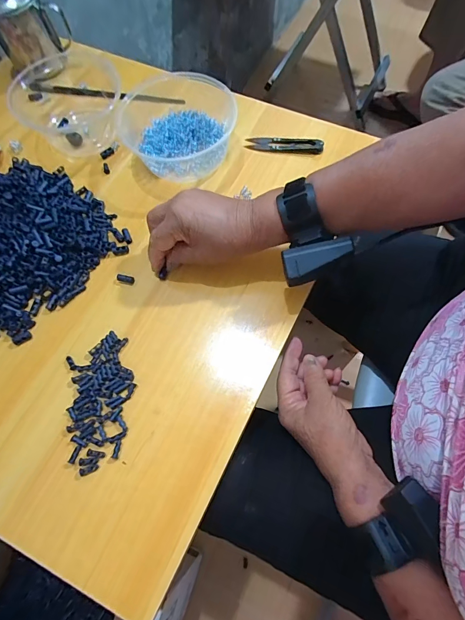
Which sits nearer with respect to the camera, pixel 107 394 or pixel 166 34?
pixel 107 394

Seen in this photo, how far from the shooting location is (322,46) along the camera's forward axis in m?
1.231

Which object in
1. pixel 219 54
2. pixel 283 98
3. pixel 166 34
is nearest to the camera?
pixel 166 34

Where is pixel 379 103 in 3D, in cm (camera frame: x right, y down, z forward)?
(48.2, -65.8, 111.2)

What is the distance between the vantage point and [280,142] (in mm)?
467

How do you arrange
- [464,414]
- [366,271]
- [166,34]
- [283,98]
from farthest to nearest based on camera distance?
[283,98]
[166,34]
[366,271]
[464,414]

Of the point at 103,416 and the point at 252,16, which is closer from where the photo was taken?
the point at 103,416

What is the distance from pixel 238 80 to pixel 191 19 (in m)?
0.248

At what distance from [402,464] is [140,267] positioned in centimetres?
34.6

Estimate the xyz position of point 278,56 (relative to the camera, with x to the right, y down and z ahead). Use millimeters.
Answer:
(174, -909, 1295)

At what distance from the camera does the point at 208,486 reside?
301 mm

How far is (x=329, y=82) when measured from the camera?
3.895ft

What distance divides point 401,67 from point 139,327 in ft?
4.827

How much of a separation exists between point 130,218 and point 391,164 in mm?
305

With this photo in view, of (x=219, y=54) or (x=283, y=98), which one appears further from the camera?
(x=283, y=98)

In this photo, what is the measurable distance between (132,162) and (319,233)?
28.9 cm

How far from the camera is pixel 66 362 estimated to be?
14.49 inches

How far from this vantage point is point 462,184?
10.47 inches

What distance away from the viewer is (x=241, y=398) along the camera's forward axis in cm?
34.0

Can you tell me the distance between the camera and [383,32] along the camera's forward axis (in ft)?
3.927

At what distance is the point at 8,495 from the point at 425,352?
41.8cm

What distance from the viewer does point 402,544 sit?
23.7 cm

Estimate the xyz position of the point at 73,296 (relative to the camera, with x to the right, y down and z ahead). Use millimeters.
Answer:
(-179, -11, 401)
